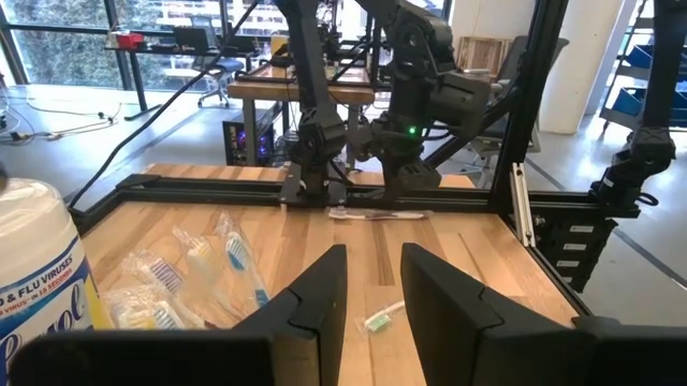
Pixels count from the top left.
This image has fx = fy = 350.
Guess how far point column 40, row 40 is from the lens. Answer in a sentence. From where the picture was taken, point column 40, row 40 is about 4179 millimeters away.
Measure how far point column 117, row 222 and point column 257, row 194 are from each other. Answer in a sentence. The Euclidean distance from point column 117, row 222 to point column 257, row 194 measures 242 millimeters.
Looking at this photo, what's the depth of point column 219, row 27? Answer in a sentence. The scene depth at point column 219, row 27 is 4022 millimeters.
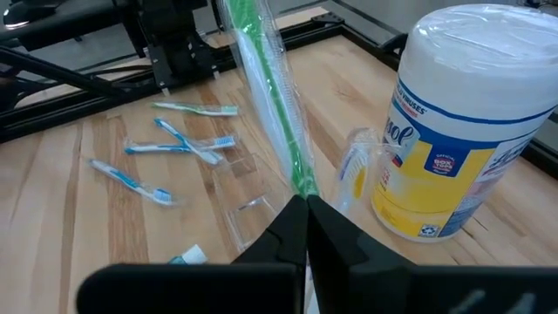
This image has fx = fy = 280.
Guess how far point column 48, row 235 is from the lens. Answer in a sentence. From where the picture was taken, point column 48, row 235 is about 369 millimeters away.
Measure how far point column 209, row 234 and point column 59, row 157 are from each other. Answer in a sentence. The Euclidean distance from point column 209, row 234 to point column 59, row 157 measures 322 millimeters.
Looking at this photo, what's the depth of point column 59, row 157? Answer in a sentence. The scene depth at point column 59, row 157 is 470 millimeters.
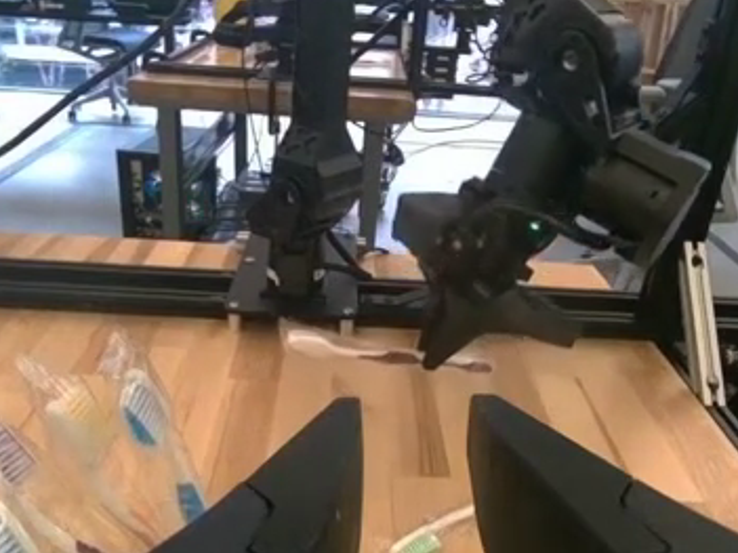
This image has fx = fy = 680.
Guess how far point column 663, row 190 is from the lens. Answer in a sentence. From where the picture was taken, point column 663, row 190 is about 440 millimeters away.
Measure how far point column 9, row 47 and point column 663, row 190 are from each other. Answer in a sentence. The Euclidean distance from point column 9, row 47 to point column 663, row 190 measures 4584 millimeters.
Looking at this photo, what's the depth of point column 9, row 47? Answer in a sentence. The scene depth at point column 9, row 47 is 4128 millimeters.
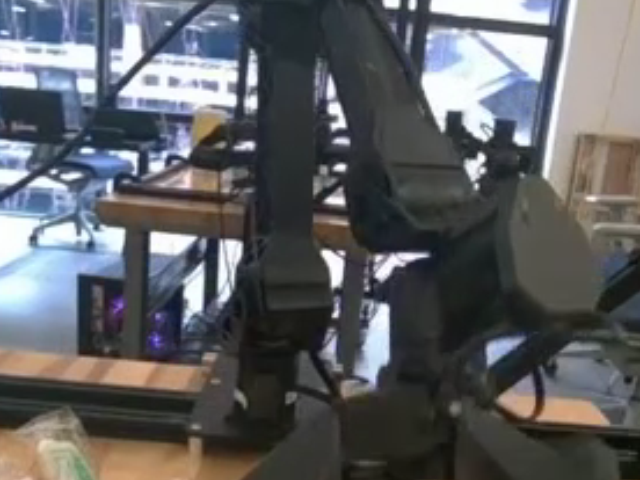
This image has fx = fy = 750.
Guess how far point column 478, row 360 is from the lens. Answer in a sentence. From where the picture was taken, point column 478, row 360 is about 419 millimeters away.
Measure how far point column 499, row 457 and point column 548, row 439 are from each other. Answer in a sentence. The Euclidean distance from point column 499, row 457 to point column 548, row 439 measures 653 millimeters.
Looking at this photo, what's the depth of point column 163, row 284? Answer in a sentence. The scene depth at point column 163, row 284 is 2523 millimeters.
